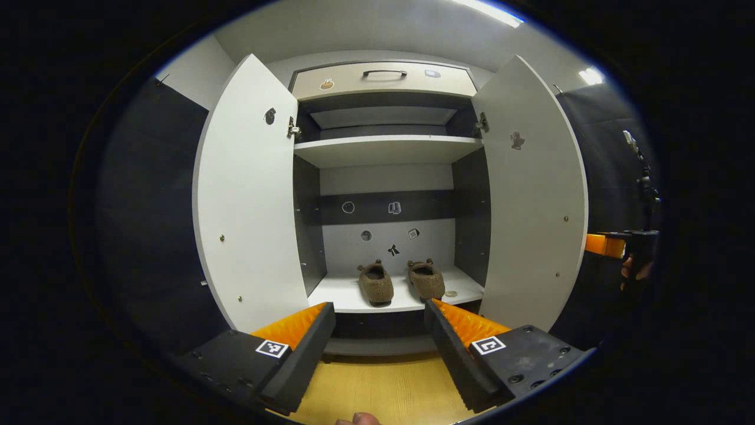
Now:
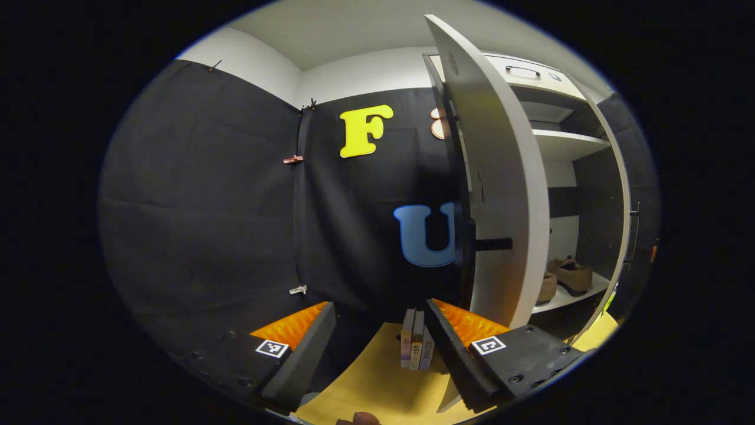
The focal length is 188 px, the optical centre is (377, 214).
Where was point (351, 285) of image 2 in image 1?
hidden
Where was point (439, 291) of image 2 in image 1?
hidden
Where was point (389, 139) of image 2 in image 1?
hidden
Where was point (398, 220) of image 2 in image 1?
hidden
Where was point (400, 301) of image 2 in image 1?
hidden
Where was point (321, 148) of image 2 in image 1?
hidden
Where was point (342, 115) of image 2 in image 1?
hidden
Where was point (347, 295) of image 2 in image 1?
hidden
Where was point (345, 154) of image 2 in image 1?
hidden
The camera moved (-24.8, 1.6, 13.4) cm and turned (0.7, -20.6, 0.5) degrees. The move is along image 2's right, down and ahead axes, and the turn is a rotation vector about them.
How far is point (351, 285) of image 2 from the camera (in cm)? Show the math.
Same point in image 1: hidden, so can't triangulate
Estimated depth ≈ 89.2 cm
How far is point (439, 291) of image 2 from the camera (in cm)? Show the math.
Same point in image 1: hidden, so can't triangulate
Estimated depth ≈ 85.9 cm
